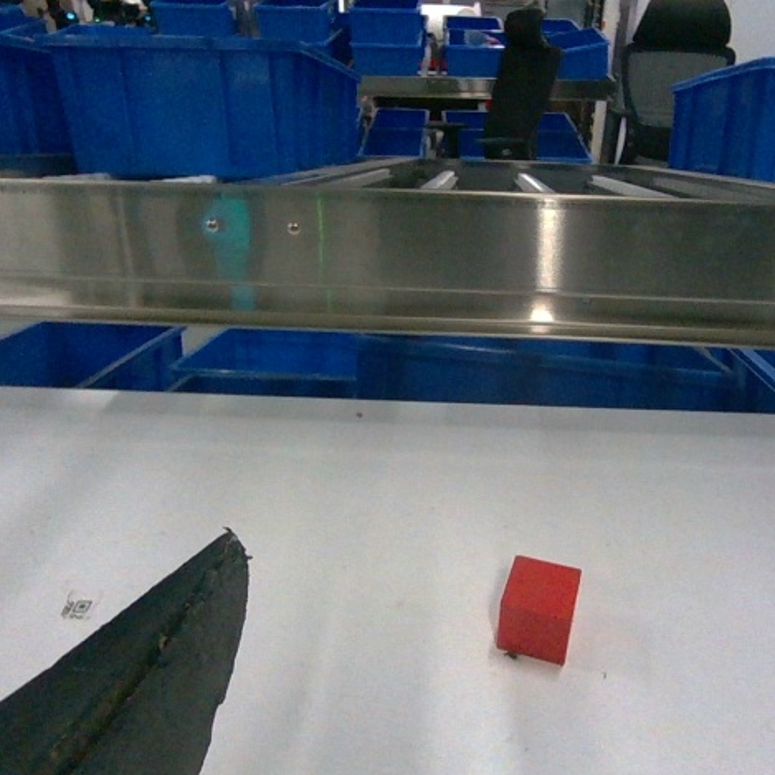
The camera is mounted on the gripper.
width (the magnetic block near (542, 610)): 3 cm.
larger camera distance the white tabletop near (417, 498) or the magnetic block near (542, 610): The white tabletop.
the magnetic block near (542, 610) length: 5 cm.
